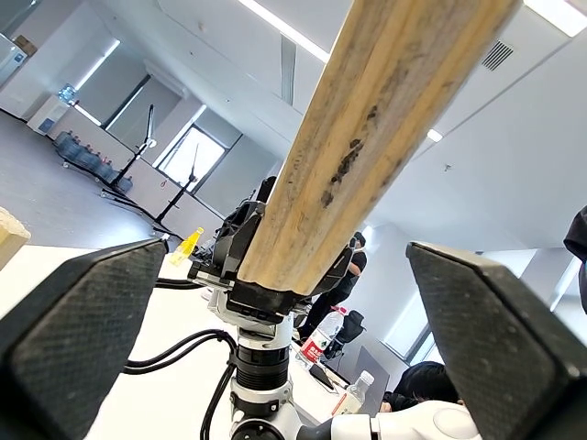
From the lens, the surface at (307, 236) is about 11.0 cm away.
Of the surface at (557, 42) and the surface at (292, 280), the camera is farther from the surface at (557, 42).
The depth of the surface at (299, 285) is 12.9 cm.
From the viewpoint of this photo, the surface at (374, 33) is 7.3 cm away.
The depth at the surface at (371, 104) is 8.2 cm.
